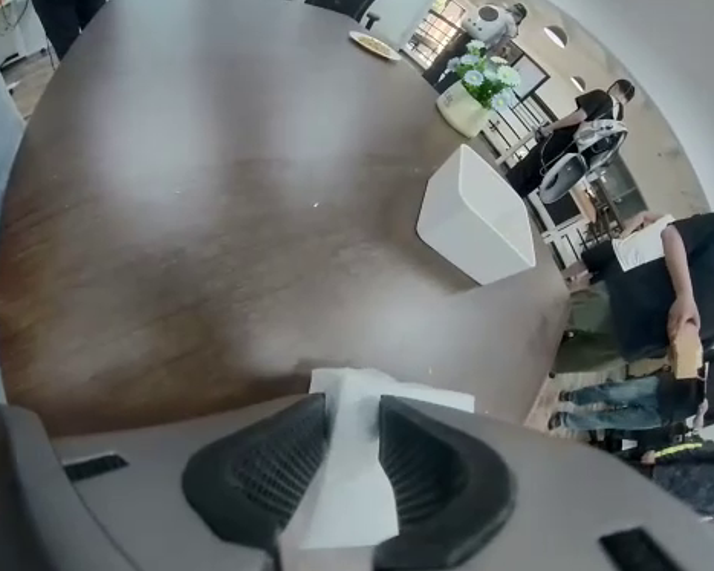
**Question:** Which of these is closer to the viewer: pixel [256, 117] or pixel [312, 362]?
**Answer:** Pixel [312, 362], by the look of it.

**Question:** distance from camera to pixel [525, 245]?
**Answer:** 24.2 cm from the camera.

**Question:** I'd like to know which is nearer the camera: pixel [393, 175] or pixel [381, 294].
**Answer:** Pixel [381, 294] is closest.

**Question:** Next: pixel [344, 189] or pixel [502, 103], which is closer to the camera?
**Answer:** Pixel [344, 189] is in front.

